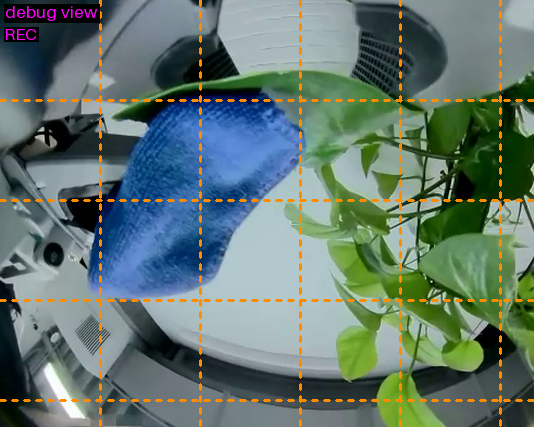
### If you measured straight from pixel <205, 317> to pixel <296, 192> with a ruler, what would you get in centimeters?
118.1 centimetres

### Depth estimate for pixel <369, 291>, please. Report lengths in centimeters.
32.2 centimetres

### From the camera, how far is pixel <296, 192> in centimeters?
57.2 centimetres

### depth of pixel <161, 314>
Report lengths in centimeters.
144.9 centimetres

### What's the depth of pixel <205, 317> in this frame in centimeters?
114.1 centimetres

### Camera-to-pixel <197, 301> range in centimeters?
107.2 centimetres

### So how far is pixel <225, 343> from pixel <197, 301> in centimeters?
56.6 centimetres

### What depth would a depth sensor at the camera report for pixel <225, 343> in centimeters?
125.5 centimetres

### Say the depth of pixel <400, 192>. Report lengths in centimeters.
45.4 centimetres

